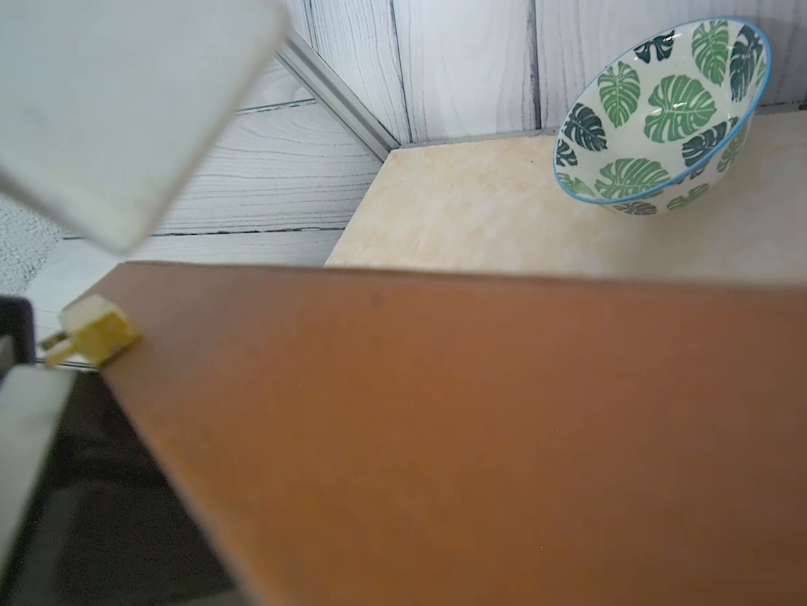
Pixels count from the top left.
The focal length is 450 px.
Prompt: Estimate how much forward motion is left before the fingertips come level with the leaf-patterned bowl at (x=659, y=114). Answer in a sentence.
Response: Along where the gripper points, the separation between its tips and the leaf-patterned bowl at (x=659, y=114) is 10.4 inches.

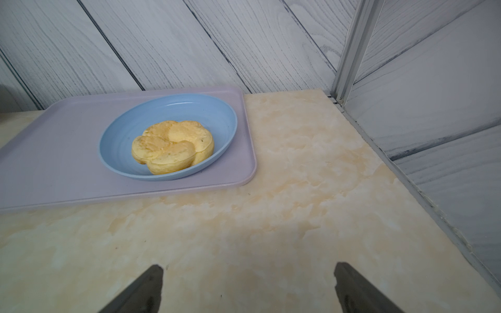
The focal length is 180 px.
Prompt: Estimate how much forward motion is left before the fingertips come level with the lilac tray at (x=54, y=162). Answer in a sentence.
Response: Along where the gripper points, the separation between its tips and the lilac tray at (x=54, y=162) is 6.4 inches.

